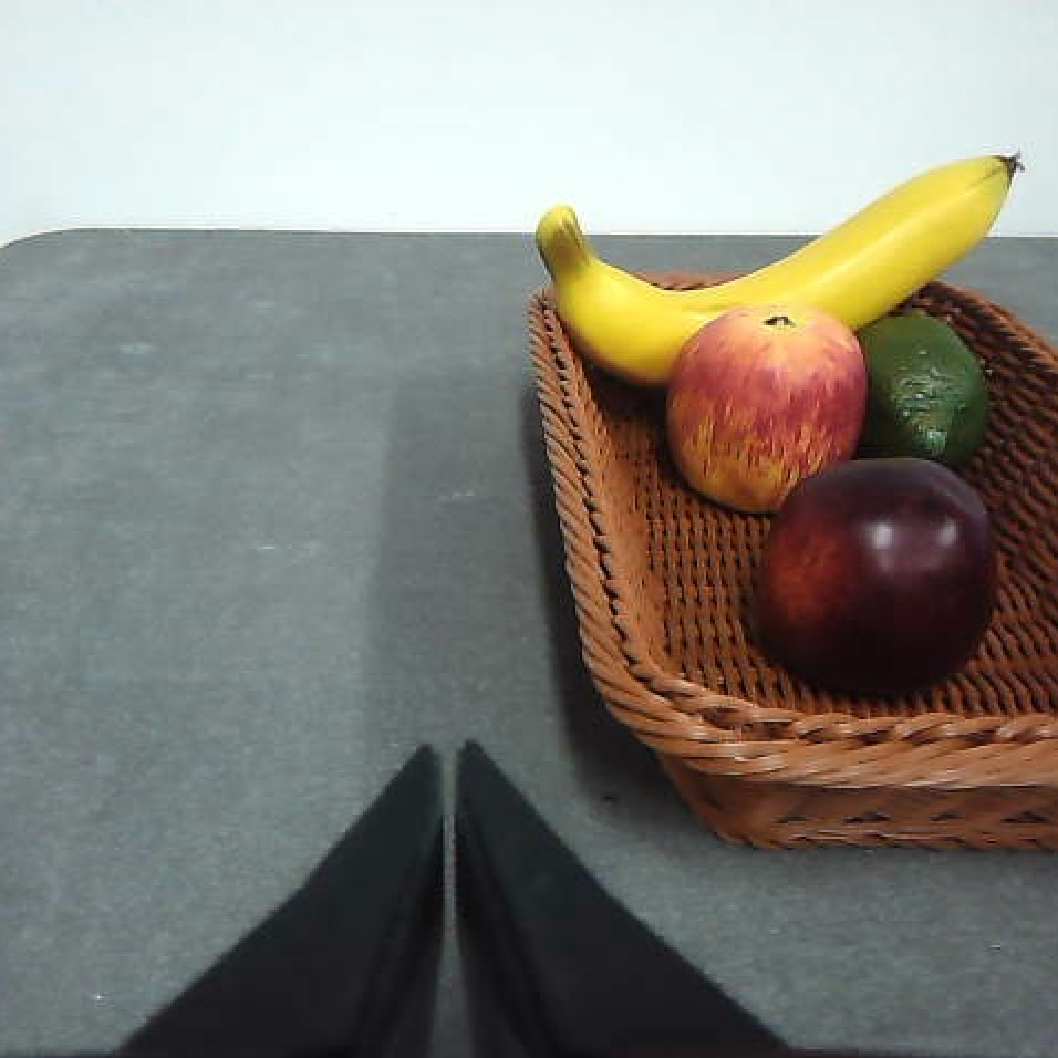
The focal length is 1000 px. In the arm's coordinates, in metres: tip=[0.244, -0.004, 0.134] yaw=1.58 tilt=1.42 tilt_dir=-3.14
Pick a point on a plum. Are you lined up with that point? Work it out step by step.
Plum: pixel (879, 572)
Spot straight below the gripper: below the picture
Gap right in the picture ~ 0.113 m
Gap up in the picture ~ 0.135 m
Picture right, in the arm's axes = (cos(yaw), sin(yaw)) = (cos(1.58), sin(1.58)) = (-0.009, 1.000)
Picture up, in the arm's axes = (-sin(yaw), cos(yaw)) = (-1.000, -0.009)
Move = gap right * picture right + gap up * picture up = 0.113 * (-0.009, 1.000) + 0.135 * (-1.000, -0.009) = (-0.136, 0.112) m
Goal = tip + move = (0.244, -0.004) + (-0.136, 0.112) = (0.108, 0.108) m
Length of the move = sqrt((-0.136)**2 + 0.112**2) = 0.176 m
Lined up (within 0.02 m)? 0.176 >= 0.02, so no
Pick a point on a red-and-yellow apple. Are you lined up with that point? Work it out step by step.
Red-and-yellow apple: pixel (766, 403)
Spot straight below the gripper: below the picture
Gap right in the picture ~ 0.107 m
Gap up in the picture ~ 0.225 m
Picture right, in the arm's axes = (cos(yaw), sin(yaw)) = (cos(1.58), sin(1.58)) = (-0.009, 1.000)
Picture up, in the arm's axes = (-sin(yaw), cos(yaw)) = (-1.000, -0.009)
Move = gap right * picture right + gap up * picture up = 0.107 * (-0.009, 1.000) + 0.225 * (-1.000, -0.009) = (-0.226, 0.105) m
Goal = tip + move = (0.244, -0.004) + (-0.226, 0.105) = (0.018, 0.101) m
Length of the move = sqrt((-0.226)**2 + 0.105**2) = 0.249 m
Lined up (within 0.02 m)? 0.249 >= 0.02, so no
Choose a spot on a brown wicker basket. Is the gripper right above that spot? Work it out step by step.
Brown wicker basket: pixel (609, 554)
Spot straight below the gripper: below the picture
Gap right in the picture ~ 0.041 m
Gap up in the picture ~ 0.131 m
Picture right, in the arm's axes = (cos(yaw), sin(yaw)) = (cos(1.58), sin(1.58)) = (-0.009, 1.000)
Picture up, in the arm's axes = (-sin(yaw), cos(yaw)) = (-1.000, -0.009)
Move = gap right * picture right + gap up * picture up = 0.041 * (-0.009, 1.000) + 0.131 * (-1.000, -0.009) = (-0.131, 0.040) m
Goal = tip + move = (0.244, -0.004) + (-0.131, 0.040) = (0.113, 0.036) m
Length of the move = sqrt((-0.131)**2 + 0.040**2) = 0.137 m
Lined up (within 0.02 m)? 0.137 >= 0.02, so no
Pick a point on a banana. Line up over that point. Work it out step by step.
Banana: pixel (791, 277)
Spot straight below the gripper: below the picture
Gap right in the picture ~ 0.137 m
Gap up in the picture ~ 0.308 m
Picture right, in the arm's axes = (cos(yaw), sin(yaw)) = (cos(1.58), sin(1.58)) = (-0.009, 1.000)
Picture up, in the arm's axes = (-sin(yaw), cos(yaw)) = (-1.000, -0.009)
Move = gap right * picture right + gap up * picture up = 0.137 * (-0.009, 1.000) + 0.308 * (-1.000, -0.009) = (-0.309, 0.134) m
Goal = tip + move = (0.244, -0.004) + (-0.309, 0.134) = (-0.065, 0.130) m
Length of the move = sqrt((-0.309)**2 + 0.134**2) = 0.337 m
Lined up before moving (within 0.02 m)? 0.337 >= 0.02, so no
